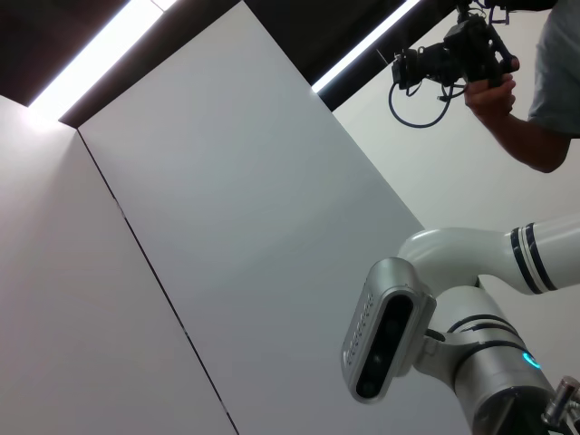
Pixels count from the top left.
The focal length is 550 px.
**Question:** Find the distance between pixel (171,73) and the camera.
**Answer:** ~1185 millimeters

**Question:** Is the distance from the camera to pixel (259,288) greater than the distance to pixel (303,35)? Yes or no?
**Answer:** No

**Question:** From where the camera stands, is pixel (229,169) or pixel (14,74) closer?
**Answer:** Pixel (229,169)

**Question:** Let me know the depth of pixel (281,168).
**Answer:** ~1043 millimeters

